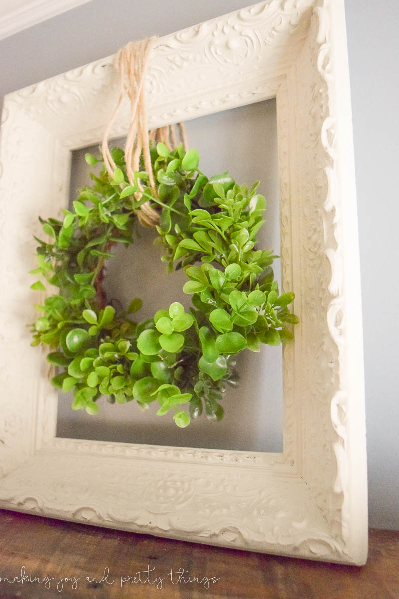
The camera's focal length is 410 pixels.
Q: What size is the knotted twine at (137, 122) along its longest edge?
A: 6.5 inches
